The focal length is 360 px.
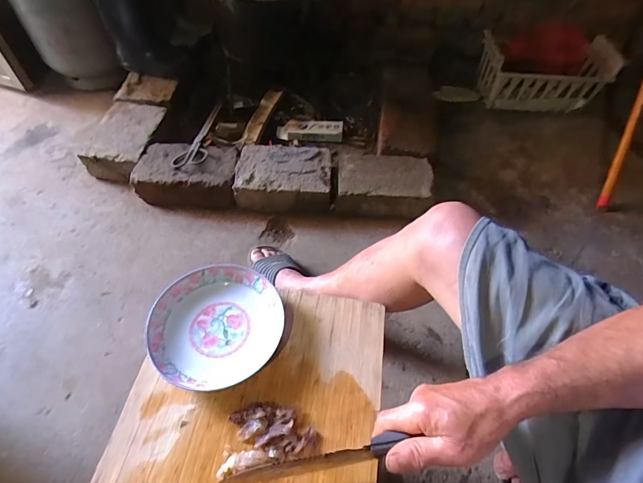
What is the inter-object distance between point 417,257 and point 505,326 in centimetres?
13.8

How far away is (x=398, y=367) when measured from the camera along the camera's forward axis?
30.98 inches

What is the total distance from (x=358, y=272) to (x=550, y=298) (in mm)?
298

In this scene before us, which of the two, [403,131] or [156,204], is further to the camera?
[403,131]

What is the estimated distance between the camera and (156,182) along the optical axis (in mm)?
1010

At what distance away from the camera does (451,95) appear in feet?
4.907

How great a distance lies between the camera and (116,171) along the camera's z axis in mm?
1084

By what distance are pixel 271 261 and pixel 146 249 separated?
35.5 cm

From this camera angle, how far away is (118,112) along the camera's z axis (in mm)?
1201

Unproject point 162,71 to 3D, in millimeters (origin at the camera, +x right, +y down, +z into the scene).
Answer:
(-600, -641, 1370)

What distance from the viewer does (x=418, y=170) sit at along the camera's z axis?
42.45 inches

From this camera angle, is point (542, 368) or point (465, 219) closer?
point (542, 368)

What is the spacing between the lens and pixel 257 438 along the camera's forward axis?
1.387 ft

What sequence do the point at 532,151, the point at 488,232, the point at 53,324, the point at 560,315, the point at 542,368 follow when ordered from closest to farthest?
the point at 542,368
the point at 560,315
the point at 488,232
the point at 53,324
the point at 532,151

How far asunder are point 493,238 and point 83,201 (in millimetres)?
1128

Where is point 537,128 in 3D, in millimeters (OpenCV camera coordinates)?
(864, -451, 1451)

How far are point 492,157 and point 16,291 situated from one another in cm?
147.3

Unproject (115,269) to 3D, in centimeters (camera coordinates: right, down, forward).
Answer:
(-51.4, 7.1, 90.6)

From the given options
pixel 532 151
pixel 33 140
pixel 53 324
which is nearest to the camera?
pixel 53 324

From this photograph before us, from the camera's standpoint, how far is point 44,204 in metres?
1.057

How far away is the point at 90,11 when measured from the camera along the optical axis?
121.3cm

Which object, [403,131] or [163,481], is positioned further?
[403,131]

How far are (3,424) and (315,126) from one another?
3.750 feet
